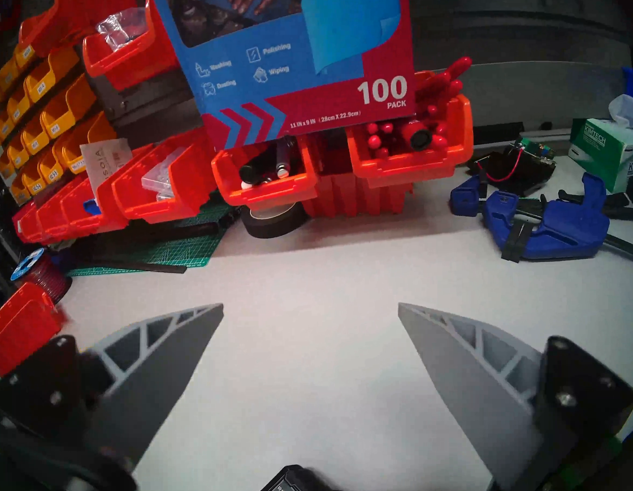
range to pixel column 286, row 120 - 212 millimeters
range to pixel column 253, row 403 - 212 millimeters
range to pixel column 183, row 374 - 82 millimeters
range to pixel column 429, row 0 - 264 millimeters
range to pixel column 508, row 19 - 257 millimeters
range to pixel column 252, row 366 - 239 millimeters
